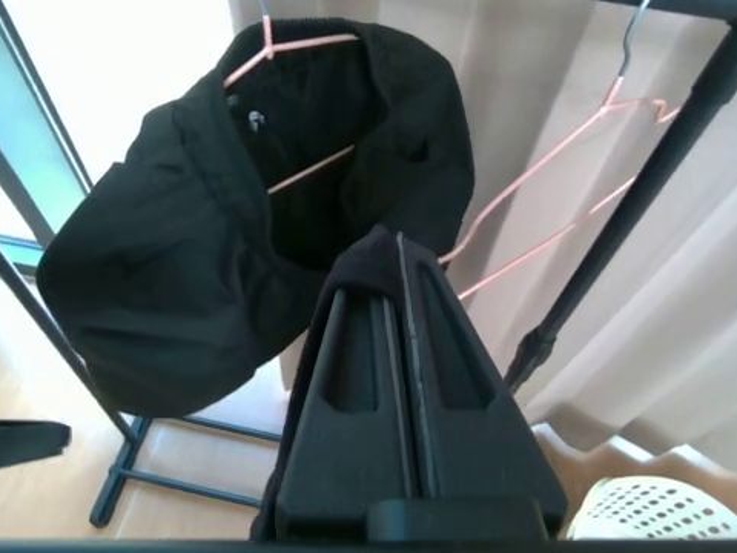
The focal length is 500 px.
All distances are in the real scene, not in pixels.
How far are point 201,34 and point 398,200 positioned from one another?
56.6 cm

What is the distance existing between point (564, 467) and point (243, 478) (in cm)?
81.6

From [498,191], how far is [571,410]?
29.62 inches

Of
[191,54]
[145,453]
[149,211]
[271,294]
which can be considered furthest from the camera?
[145,453]

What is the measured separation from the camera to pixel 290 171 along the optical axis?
0.471m

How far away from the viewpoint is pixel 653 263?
0.737m

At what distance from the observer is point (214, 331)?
18.37 inches

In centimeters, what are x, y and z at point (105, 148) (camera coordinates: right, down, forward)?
(-60.7, -29.7, 113.2)

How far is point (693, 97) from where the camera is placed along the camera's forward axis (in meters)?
0.316

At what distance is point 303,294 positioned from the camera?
1.572ft

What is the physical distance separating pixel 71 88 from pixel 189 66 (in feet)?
0.997

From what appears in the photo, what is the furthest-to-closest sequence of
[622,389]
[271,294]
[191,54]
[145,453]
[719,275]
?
[145,453] → [622,389] → [191,54] → [719,275] → [271,294]

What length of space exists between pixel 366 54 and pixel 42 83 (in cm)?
94.0

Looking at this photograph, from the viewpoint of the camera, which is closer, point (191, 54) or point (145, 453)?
point (191, 54)

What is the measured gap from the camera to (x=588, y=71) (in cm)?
54.2

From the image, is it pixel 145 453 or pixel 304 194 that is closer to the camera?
pixel 304 194

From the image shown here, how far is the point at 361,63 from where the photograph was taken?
0.428 m

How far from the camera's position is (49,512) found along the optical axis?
1133 mm

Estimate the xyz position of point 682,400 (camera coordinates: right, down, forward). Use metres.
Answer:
(0.651, 0.256, 1.044)

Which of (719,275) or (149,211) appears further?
(719,275)

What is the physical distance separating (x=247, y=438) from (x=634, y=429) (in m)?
0.947

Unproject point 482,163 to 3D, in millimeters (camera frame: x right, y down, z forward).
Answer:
(154, -151, 674)

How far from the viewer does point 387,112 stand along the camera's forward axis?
46.1 centimetres
